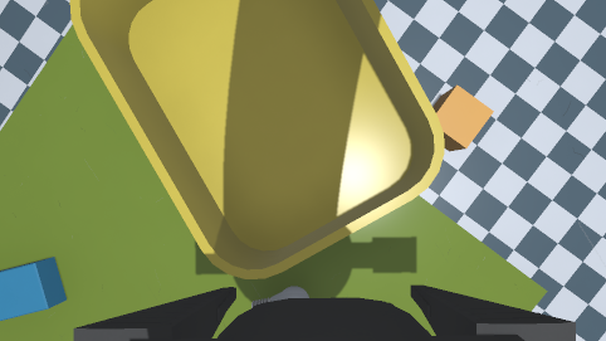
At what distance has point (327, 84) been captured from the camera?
224 millimetres

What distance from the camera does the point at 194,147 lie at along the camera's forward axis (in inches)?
9.14

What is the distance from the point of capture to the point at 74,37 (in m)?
0.24

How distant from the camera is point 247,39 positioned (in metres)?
0.23

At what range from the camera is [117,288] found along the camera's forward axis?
239 millimetres

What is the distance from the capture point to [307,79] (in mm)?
226

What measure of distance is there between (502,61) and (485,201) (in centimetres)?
10.1

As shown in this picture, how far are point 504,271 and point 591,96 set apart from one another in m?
0.14

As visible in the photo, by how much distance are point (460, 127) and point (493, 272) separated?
0.11 m

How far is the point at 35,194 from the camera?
0.24 meters

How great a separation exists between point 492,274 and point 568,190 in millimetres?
82

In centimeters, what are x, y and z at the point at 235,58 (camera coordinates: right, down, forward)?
(-4.6, -7.9, 23.0)

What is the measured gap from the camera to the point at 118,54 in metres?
0.22

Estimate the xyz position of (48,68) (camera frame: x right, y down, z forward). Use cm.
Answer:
(-18.4, -7.3, 24.4)
